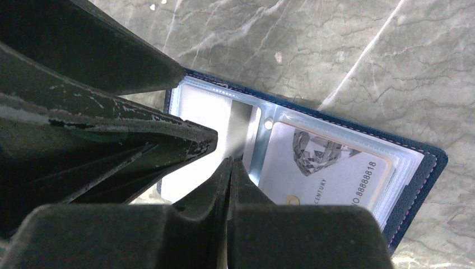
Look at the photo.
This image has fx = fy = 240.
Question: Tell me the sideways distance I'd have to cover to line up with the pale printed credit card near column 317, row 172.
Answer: 43 mm right.

